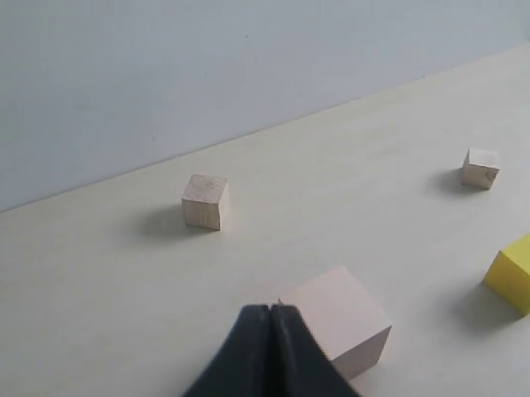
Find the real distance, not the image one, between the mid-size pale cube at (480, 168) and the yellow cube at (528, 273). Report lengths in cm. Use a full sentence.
The mid-size pale cube at (480, 168) and the yellow cube at (528, 273) sit about 20.6 centimeters from each other.

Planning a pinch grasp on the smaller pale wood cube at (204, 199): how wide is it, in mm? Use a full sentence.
Edge to edge, the smaller pale wood cube at (204, 199) spans 60 millimeters.

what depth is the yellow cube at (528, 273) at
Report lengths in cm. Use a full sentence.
From the lens, the yellow cube at (528, 273) is about 52.4 centimeters away.

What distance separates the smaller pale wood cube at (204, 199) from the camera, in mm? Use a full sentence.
From where the picture was taken, the smaller pale wood cube at (204, 199) is about 607 millimeters away.

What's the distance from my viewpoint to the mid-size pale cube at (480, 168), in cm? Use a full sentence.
The mid-size pale cube at (480, 168) has a depth from the camera of 68.4 centimeters.

